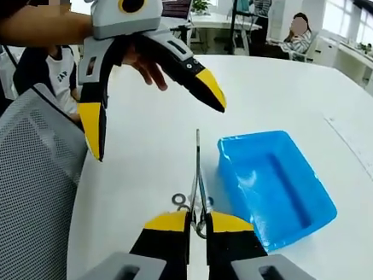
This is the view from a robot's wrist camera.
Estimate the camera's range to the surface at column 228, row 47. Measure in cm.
219.9cm

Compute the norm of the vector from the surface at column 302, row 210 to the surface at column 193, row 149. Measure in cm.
20.9cm

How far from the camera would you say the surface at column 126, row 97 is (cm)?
44.7cm

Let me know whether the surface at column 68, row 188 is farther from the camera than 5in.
yes

